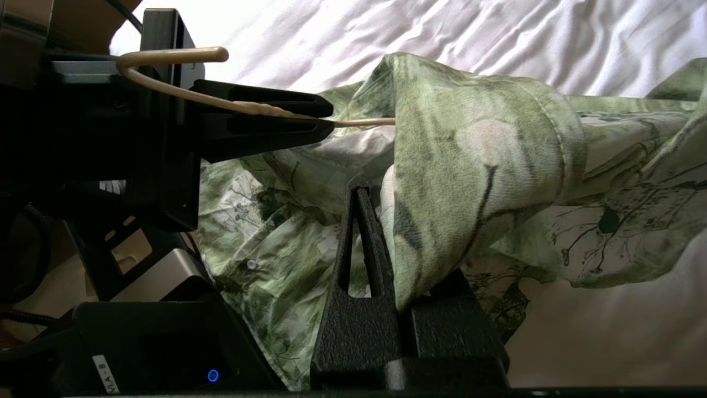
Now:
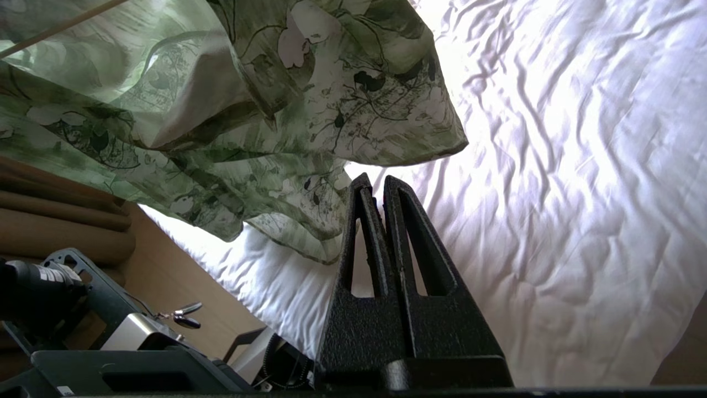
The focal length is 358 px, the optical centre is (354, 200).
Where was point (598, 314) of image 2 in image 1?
out of view
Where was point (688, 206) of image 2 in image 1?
out of view
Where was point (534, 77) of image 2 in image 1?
out of view
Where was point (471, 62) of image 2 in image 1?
out of view
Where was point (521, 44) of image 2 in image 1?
out of view
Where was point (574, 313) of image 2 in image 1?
out of view
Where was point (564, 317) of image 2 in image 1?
out of view
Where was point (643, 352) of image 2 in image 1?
out of view
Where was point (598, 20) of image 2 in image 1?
out of view
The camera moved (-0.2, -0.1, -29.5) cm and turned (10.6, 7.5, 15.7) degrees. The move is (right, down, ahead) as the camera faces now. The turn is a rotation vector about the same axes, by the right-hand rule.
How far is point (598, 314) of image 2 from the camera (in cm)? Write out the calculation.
Match in image 1: out of view, so can't triangulate
Estimated depth ~ 56.3 cm
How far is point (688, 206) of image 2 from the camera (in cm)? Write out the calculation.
Match in image 1: out of view, so can't triangulate
Estimated depth ~ 57.8 cm
